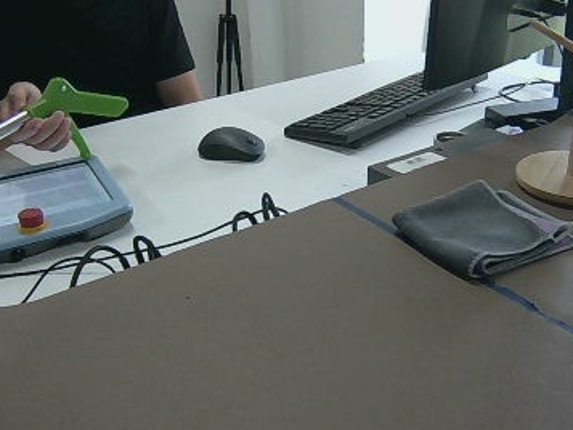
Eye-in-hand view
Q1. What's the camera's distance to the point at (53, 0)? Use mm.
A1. Approx. 1375 mm

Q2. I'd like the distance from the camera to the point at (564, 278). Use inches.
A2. Approx. 24.8 in

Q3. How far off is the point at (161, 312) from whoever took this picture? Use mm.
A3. Approx. 610 mm

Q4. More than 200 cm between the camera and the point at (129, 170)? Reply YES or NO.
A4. NO

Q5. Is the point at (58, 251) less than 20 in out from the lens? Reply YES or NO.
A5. NO

